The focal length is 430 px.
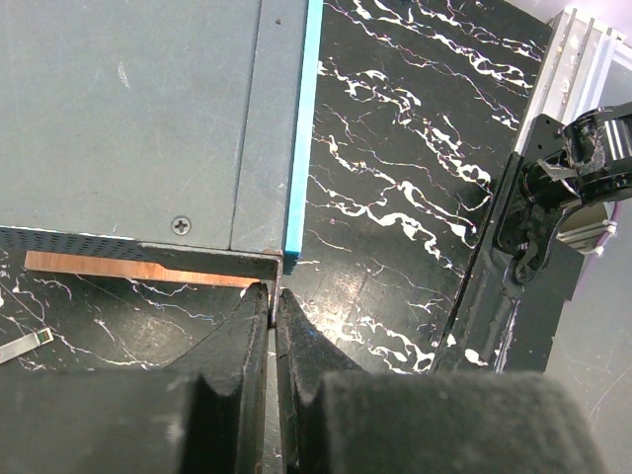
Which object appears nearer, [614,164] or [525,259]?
[614,164]

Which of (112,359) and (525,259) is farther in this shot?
(525,259)

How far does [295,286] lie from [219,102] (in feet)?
1.094

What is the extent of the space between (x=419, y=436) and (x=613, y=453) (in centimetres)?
61.1

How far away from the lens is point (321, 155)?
490mm

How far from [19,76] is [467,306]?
1.550ft

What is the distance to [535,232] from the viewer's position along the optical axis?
20.84 inches

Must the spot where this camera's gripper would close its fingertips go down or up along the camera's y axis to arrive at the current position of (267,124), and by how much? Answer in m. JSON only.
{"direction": "up", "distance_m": 0.052}

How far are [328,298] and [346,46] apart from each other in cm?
31.2

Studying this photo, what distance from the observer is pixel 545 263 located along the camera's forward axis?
0.525 m

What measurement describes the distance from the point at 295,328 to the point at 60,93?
96mm

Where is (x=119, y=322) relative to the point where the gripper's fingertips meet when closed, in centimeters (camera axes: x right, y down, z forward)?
(-17.2, 6.3, 24.4)

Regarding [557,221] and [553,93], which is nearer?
[557,221]

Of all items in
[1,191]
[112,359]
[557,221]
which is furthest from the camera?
[557,221]

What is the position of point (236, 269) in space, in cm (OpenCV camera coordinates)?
(-2.6, 1.0, 13.5)

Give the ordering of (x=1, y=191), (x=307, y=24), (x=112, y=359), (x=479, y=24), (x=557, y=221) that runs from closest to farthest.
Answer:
(x=1, y=191) → (x=307, y=24) → (x=112, y=359) → (x=557, y=221) → (x=479, y=24)

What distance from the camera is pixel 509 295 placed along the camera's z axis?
1.671 ft

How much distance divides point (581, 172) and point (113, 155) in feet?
1.518

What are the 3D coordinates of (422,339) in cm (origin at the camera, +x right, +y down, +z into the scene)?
(11.3, 11.0, 47.0)

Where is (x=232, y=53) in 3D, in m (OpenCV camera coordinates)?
(-0.026, -0.057, 0.130)

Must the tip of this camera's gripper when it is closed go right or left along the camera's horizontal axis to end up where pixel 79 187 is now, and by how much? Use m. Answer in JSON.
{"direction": "left", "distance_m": 0.050}

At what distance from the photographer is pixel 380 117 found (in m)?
0.522

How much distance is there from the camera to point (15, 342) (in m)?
0.362

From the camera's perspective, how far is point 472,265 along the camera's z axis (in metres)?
0.509

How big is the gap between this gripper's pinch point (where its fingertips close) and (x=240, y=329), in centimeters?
5.0

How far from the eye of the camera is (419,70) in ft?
1.816

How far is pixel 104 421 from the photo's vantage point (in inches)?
1.17
